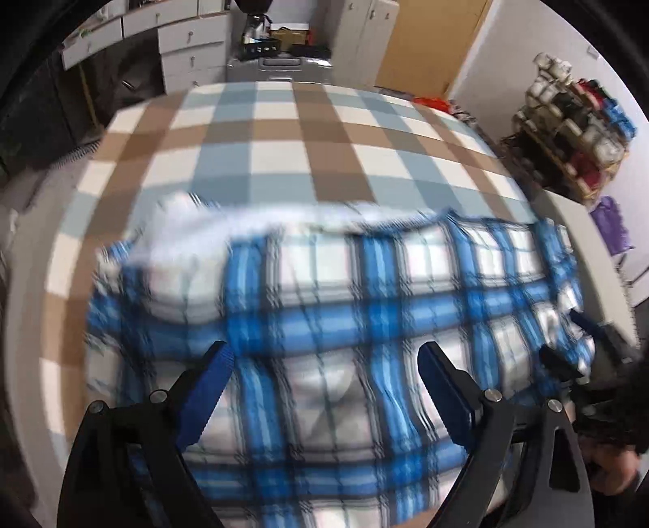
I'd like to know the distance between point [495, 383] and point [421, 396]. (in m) Estimated: 0.095 metres.
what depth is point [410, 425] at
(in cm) I'd say 15.8 centimetres.
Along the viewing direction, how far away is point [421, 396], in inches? Close to 6.6 inches.
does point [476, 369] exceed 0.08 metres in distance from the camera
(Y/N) Y
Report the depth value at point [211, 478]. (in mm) Looks like 121 millimetres.
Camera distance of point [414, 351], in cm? I'd estimate 18.4 centimetres.
